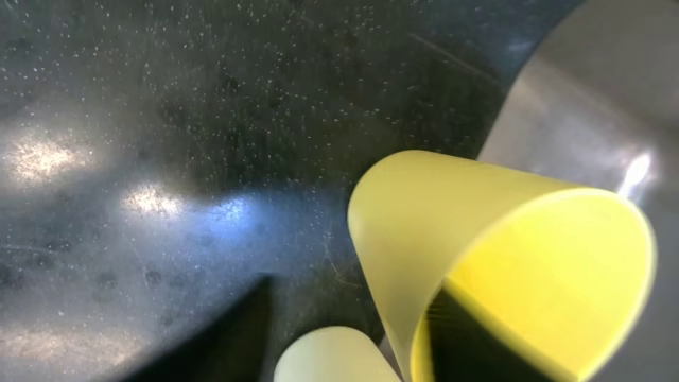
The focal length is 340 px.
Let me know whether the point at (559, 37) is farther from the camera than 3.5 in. Yes.
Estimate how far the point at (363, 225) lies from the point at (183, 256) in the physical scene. 77 mm.
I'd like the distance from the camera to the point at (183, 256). 142 mm.
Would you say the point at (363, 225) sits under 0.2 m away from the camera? Yes.
